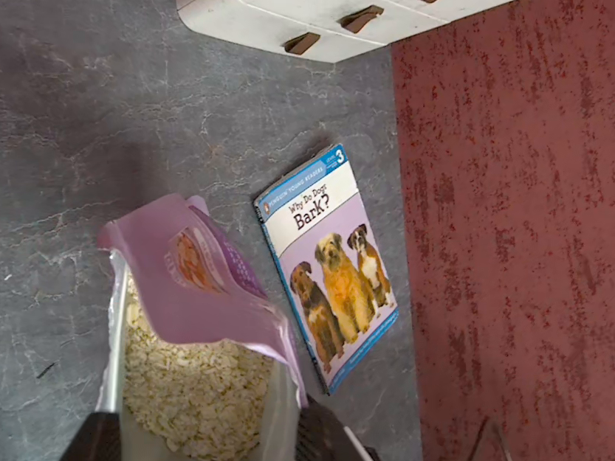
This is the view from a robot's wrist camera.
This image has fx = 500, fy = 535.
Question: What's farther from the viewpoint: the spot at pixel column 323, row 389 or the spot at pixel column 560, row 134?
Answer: It's the spot at pixel column 560, row 134.

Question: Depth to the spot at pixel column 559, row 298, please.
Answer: Looks like 71.5 centimetres.

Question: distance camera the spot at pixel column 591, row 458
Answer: The depth is 70.6 centimetres.

